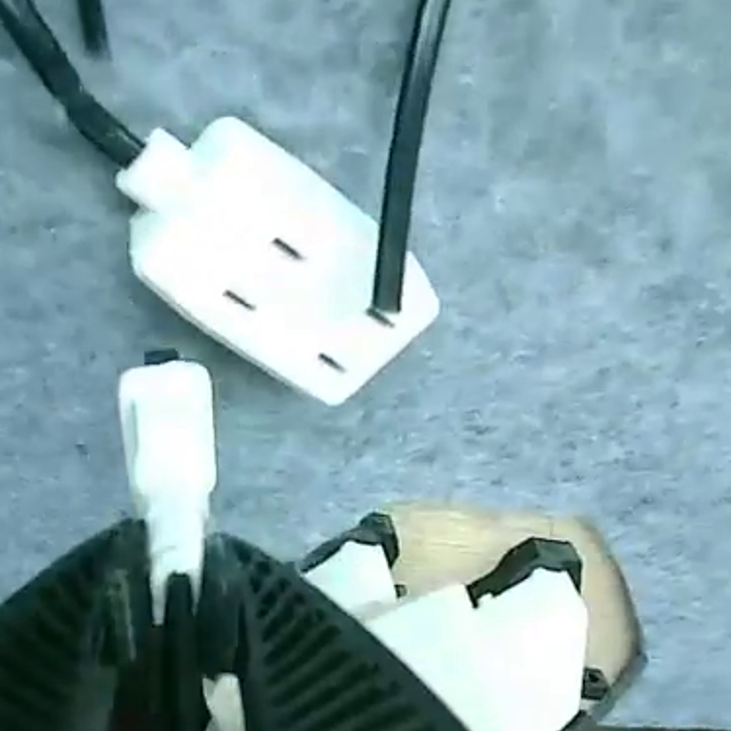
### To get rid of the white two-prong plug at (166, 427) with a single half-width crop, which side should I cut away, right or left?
Left.

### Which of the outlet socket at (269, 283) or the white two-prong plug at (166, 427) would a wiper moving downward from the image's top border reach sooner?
The outlet socket.

